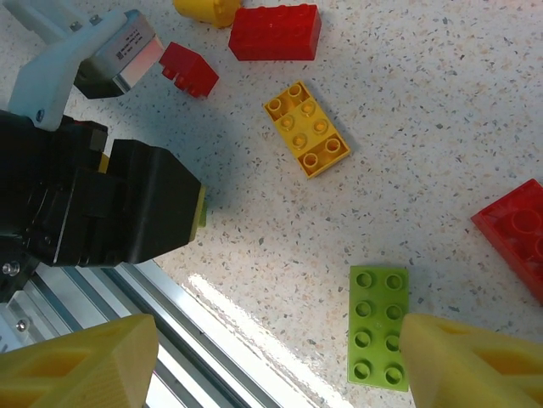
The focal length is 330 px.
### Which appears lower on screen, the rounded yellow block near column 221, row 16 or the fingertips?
The fingertips.

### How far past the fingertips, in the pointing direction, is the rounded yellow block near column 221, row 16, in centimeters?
23.0 centimeters.

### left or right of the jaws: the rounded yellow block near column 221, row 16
Left.

